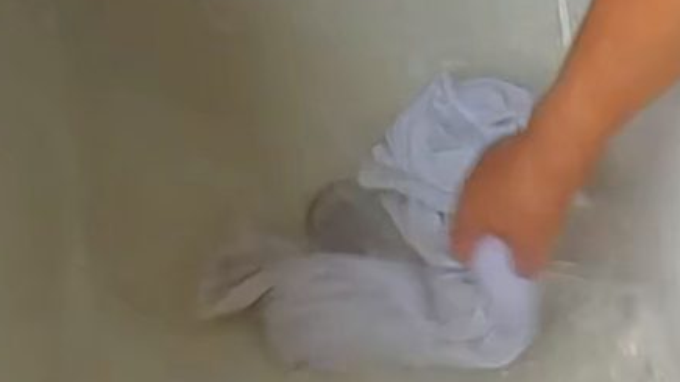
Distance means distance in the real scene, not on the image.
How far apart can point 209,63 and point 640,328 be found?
1.282 ft

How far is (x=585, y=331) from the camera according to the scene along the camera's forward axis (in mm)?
623

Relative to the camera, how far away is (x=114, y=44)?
0.68m

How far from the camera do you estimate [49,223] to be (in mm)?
645

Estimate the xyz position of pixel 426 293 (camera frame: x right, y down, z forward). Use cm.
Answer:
(6.5, 7.7, 65.3)

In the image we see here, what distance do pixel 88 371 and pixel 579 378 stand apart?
0.34 meters

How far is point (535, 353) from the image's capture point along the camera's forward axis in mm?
629

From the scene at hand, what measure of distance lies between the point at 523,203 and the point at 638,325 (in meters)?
0.16

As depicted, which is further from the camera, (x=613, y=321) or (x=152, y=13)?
(x=152, y=13)

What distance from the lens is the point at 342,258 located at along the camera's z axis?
674mm

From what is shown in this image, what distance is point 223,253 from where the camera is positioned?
2.245ft

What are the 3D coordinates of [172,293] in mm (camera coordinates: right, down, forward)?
(-126, 78, 662)

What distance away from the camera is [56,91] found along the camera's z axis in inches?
25.85

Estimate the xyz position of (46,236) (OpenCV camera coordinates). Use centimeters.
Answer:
(-21.5, 3.3, 64.1)

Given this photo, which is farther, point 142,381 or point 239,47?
point 239,47

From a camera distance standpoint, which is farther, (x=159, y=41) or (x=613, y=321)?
(x=159, y=41)

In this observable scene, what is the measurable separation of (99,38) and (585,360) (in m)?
0.43

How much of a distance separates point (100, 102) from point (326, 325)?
244mm

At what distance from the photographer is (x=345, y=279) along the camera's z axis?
2.193ft

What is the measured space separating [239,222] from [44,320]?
0.17m

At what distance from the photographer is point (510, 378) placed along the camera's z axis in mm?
627
